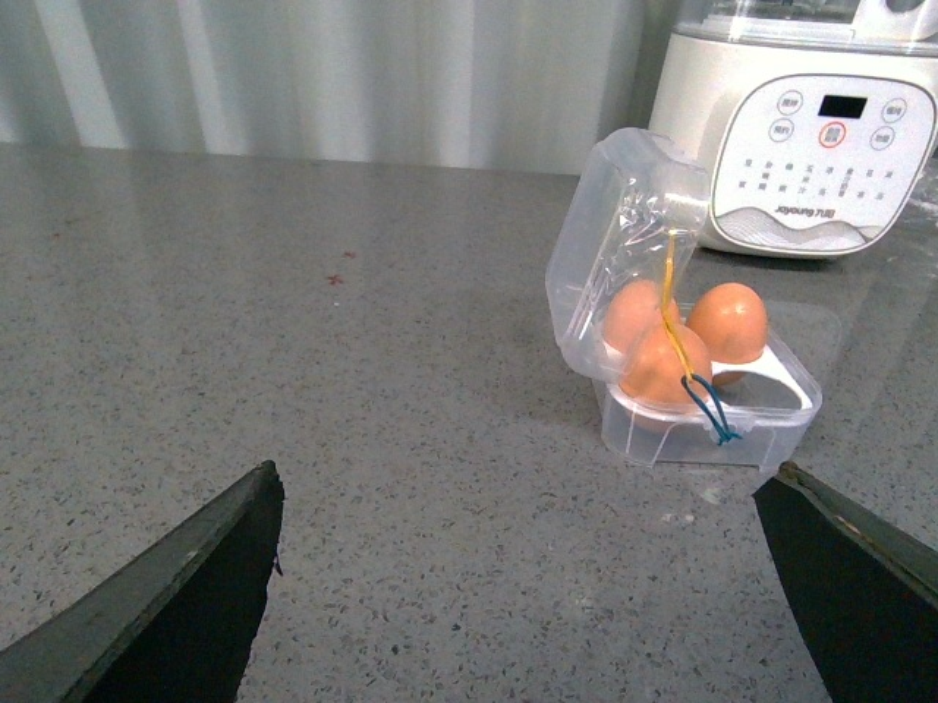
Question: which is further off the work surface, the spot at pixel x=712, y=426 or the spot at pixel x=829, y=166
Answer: the spot at pixel x=829, y=166

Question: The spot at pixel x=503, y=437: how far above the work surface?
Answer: approximately 0.0 centimeters

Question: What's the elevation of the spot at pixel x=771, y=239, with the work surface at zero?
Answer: approximately 3.0 centimeters

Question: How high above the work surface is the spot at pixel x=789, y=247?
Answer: approximately 2.5 centimeters

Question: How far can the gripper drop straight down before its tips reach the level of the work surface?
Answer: approximately 11.4 centimeters

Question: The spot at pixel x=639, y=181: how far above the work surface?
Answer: approximately 13.0 centimeters

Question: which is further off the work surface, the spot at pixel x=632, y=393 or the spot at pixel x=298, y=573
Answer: the spot at pixel x=632, y=393

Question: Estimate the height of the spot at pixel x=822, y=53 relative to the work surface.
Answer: approximately 16.6 centimeters

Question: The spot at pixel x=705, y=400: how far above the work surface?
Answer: approximately 3.8 centimeters

